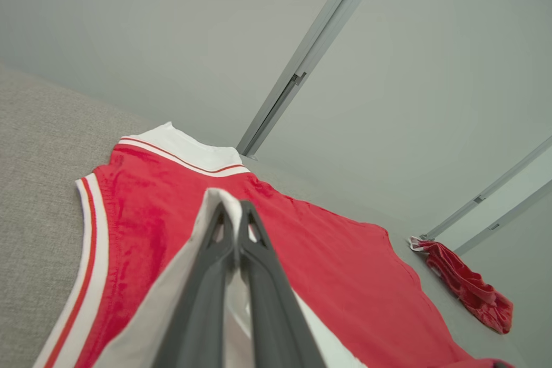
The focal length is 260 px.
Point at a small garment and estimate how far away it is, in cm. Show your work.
Location: (488, 305)
Edges: (453, 292), (471, 270)
Apparent size = sqrt((471 - 453)^2 + (292 - 270)^2) = 28 px
Physical size: about 4.6 cm
Distance = focal length * physical size / apparent size = 260 * 4.6 / 28 = 42.7 cm
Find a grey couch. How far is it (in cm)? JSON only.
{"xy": [8, 135], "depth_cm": 20.2}
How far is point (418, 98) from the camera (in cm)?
73.2
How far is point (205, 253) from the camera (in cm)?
7.9
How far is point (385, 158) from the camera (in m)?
0.86
